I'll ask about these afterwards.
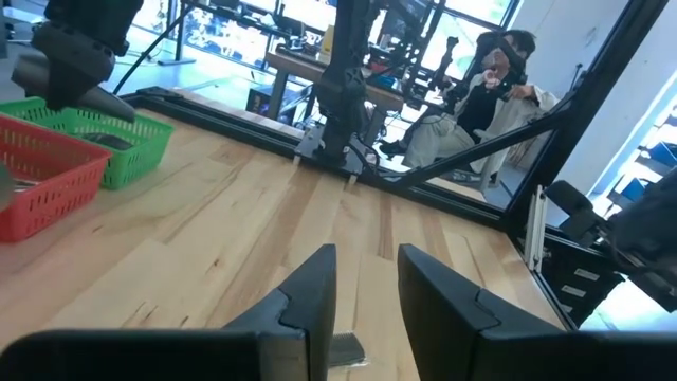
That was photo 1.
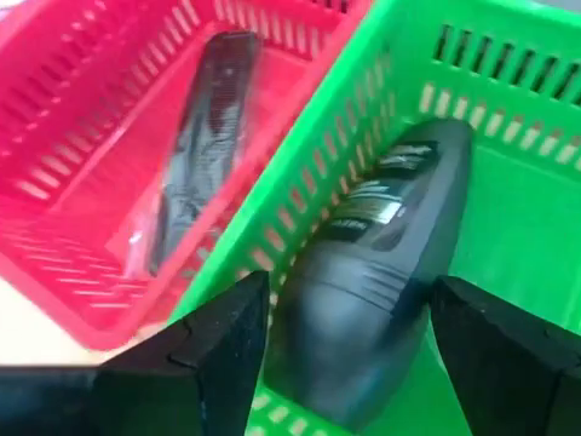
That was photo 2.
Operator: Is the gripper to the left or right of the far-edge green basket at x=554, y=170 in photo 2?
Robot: Left
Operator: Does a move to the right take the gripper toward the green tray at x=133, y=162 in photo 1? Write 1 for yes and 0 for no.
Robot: 0
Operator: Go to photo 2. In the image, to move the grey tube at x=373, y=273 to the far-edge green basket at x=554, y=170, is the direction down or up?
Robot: Up
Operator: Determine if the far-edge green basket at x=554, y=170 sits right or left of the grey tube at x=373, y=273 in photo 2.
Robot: Right
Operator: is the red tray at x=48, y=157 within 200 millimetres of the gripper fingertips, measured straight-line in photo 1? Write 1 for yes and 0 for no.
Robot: 0
